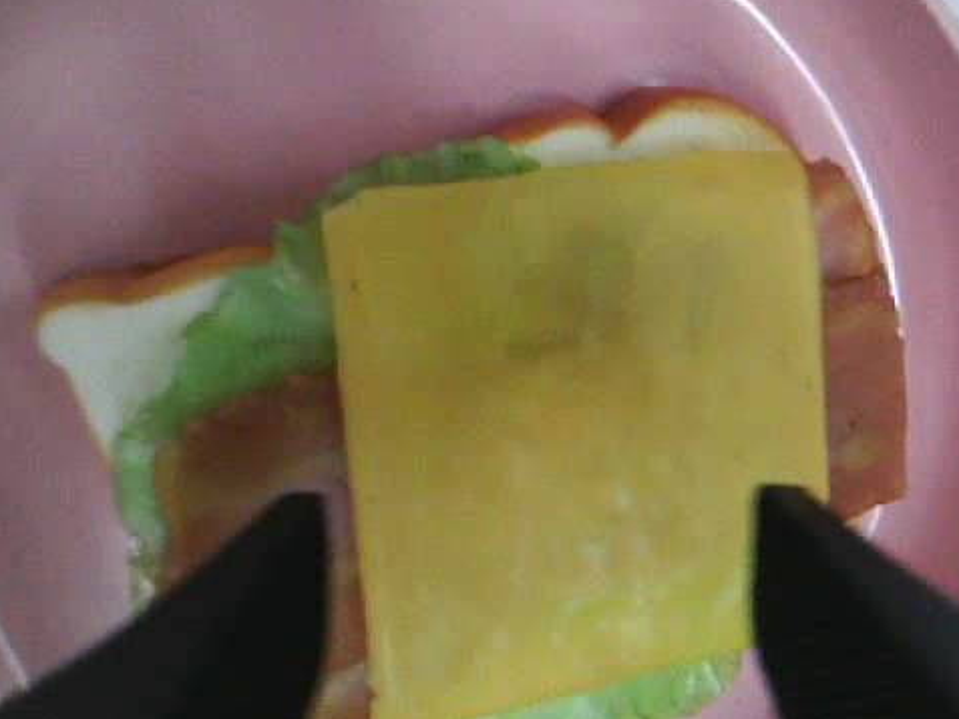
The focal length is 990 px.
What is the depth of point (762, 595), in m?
0.12
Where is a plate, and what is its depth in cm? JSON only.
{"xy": [200, 37], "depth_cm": 15.4}
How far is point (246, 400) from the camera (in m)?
0.14
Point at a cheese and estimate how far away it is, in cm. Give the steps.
Location: (584, 344)
Edges: (563, 169), (613, 682)
Span in the image = sqrt((613 - 563)^2 + (682 - 169)^2) = 515 px
Physical span ≈ 8.6 cm
Distance = focal length * physical span / span in the image = 990 * 8.6 / 515 = 16.5 cm
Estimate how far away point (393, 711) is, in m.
0.15
